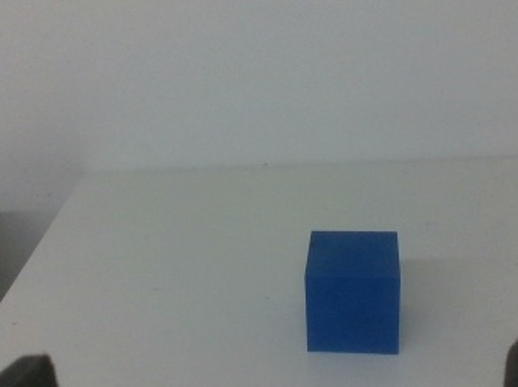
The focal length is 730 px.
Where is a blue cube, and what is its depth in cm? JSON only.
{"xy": [353, 270], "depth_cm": 38.9}
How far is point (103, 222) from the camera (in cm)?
59.0
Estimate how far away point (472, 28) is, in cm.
59.1
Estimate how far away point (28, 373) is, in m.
0.107
